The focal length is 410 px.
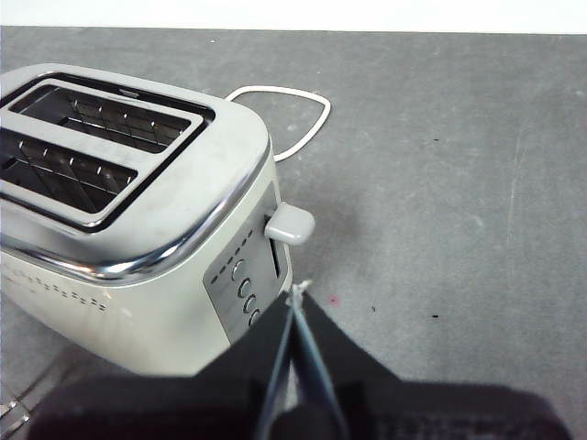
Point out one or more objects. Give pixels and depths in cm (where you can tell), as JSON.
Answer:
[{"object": "white power cord", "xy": [317, 126]}, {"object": "grey lever button", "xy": [289, 225], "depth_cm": 27.6}]

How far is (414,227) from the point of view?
0.431m

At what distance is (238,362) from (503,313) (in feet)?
1.116

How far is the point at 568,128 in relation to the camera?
1.673ft

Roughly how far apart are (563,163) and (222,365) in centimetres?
50.9

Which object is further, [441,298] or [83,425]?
[441,298]

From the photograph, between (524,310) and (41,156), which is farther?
(524,310)

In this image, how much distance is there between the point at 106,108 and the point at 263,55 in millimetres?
434

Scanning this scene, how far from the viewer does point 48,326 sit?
38.4cm

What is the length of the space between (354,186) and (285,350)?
0.387m

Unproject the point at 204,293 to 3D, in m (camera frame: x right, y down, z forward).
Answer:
(-0.056, 0.043, 0.238)

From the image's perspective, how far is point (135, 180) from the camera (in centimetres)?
23.7

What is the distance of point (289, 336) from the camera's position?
0.110 meters

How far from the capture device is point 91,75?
317mm

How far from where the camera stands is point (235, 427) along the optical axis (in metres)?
0.054

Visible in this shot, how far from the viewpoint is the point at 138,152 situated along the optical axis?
0.252 m

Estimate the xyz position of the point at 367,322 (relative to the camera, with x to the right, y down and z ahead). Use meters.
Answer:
(0.059, 0.092, 0.367)

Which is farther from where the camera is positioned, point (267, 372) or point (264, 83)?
point (264, 83)
